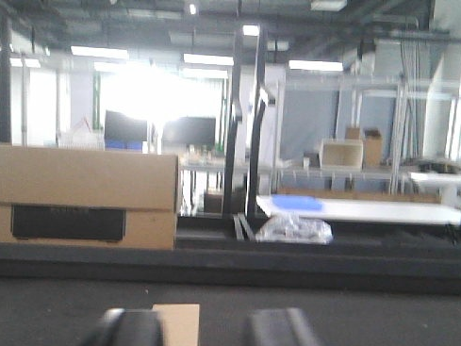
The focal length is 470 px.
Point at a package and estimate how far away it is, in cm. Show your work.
Location: (24, 193)
Endpoints: (66, 244), (70, 149)
Apparent size = sqrt((70 - 66)**2 + (244 - 149)**2) = 95 px
Real size ~ 21.4 cm
Depth = focal length * real size / apparent size = 470 * 21.4 / 95 = 105.9 cm
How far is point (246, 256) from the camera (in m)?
1.045
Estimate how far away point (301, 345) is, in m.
0.087
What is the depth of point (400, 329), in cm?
87.2
